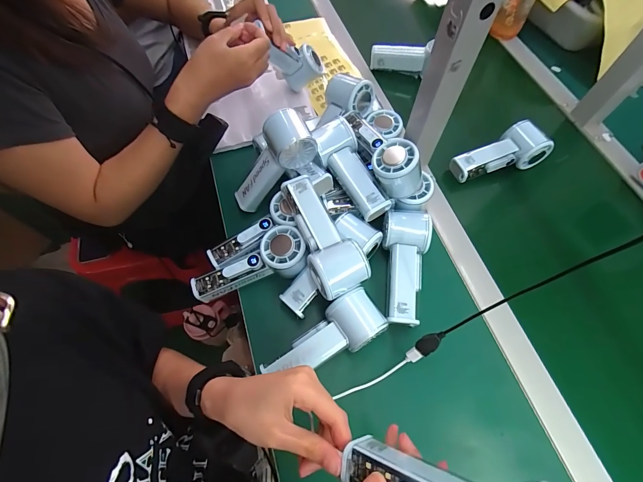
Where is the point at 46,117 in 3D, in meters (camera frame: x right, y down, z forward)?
(-0.362, -0.163, 0.431)

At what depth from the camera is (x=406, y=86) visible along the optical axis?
677mm

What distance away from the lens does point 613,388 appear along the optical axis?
0.69m

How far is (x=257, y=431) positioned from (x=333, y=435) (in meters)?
0.06

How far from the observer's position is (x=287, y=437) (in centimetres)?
25.2

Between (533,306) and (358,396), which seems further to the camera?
(533,306)

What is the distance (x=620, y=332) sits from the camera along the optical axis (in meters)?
0.69

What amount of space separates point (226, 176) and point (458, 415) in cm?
51.4

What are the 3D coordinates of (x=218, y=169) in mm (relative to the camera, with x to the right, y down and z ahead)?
(-184, -127, 583)

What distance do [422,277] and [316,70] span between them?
0.40 meters

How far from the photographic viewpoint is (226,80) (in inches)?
16.53

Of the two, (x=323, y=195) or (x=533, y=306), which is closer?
(x=323, y=195)

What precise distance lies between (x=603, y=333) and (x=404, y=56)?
0.72m

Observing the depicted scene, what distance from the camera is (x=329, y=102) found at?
0.51 m

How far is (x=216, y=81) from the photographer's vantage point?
421 millimetres

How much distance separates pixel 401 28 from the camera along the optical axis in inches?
42.74

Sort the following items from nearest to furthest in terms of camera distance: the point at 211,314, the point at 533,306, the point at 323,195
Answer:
the point at 323,195, the point at 533,306, the point at 211,314

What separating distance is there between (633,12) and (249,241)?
32.17 inches

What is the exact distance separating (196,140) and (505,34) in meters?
0.70

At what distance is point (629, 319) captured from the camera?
673 millimetres

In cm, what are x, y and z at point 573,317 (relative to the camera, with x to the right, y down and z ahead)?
(58.0, 17.6, 75.3)

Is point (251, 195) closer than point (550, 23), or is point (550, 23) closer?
point (251, 195)

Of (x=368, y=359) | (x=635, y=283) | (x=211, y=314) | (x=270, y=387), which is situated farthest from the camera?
(x=211, y=314)
